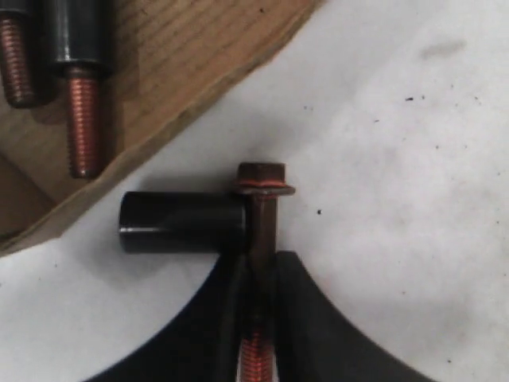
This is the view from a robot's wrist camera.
Please estimate the real-world length of the long copper-coloured metal bolt at pixel (83, 125), taking its longest visible dimension. A rough figure will do.

Roughly 3 cm.

